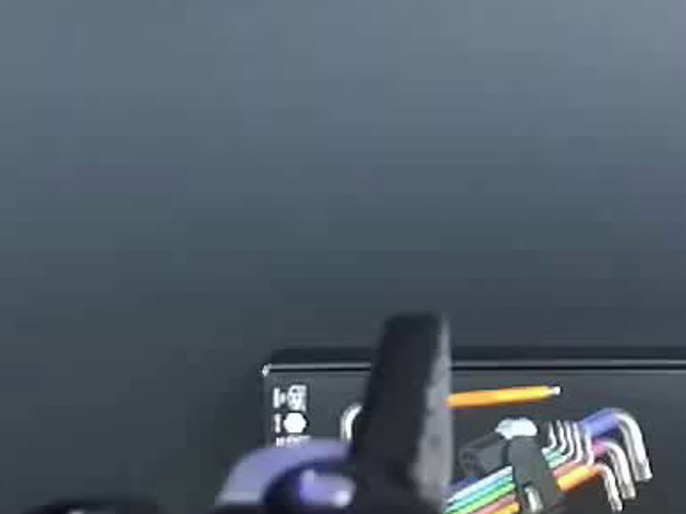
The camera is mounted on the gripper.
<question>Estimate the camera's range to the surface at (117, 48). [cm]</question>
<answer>Depth: 62.3 centimeters.</answer>
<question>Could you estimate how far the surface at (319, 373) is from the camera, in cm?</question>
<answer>Looks like 60.6 centimeters.</answer>
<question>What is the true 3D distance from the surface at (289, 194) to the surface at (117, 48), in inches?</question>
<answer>It's about 4.0 inches.</answer>
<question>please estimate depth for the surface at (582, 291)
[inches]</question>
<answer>Close to 24.2 inches.</answer>
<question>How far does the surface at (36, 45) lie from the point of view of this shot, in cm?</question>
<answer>62.8 centimeters from the camera.</answer>
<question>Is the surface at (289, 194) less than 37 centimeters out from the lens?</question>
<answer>No.</answer>
